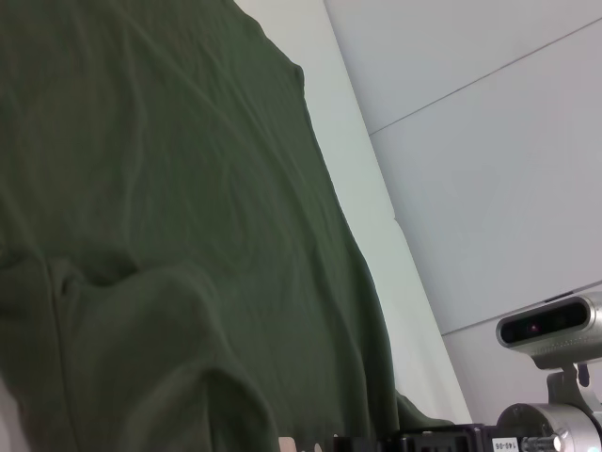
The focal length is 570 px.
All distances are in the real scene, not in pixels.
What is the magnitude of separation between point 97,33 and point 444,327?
28.49 inches

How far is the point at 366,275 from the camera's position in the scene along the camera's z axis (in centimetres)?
60.3

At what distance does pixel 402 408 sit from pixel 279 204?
0.214m

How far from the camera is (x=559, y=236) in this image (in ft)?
2.848

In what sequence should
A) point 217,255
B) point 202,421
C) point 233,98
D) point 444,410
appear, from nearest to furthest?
point 202,421 → point 217,255 → point 233,98 → point 444,410

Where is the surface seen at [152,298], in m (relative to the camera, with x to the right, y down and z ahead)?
(-0.060, 0.029, 0.245)

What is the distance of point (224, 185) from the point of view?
0.428m

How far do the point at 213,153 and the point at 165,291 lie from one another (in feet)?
0.659

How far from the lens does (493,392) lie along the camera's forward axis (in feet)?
2.852

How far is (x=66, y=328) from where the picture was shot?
0.214 meters

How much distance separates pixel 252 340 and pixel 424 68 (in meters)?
0.779

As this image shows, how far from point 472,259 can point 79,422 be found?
0.799 meters

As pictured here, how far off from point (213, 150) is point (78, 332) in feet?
0.790

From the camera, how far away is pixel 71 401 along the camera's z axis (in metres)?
0.208

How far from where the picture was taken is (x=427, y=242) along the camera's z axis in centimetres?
95.7

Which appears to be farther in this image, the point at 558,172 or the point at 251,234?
the point at 558,172

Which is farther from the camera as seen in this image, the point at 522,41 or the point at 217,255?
the point at 522,41

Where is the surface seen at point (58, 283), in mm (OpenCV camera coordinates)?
(-89, 21, 219)

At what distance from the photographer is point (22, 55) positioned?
0.285 m

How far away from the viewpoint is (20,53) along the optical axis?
28.4 centimetres

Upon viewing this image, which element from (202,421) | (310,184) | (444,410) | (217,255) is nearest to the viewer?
(202,421)

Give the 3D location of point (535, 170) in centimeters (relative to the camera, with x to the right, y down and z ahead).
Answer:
(37.5, -9.2, 90.1)

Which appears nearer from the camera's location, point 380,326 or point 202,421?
point 202,421
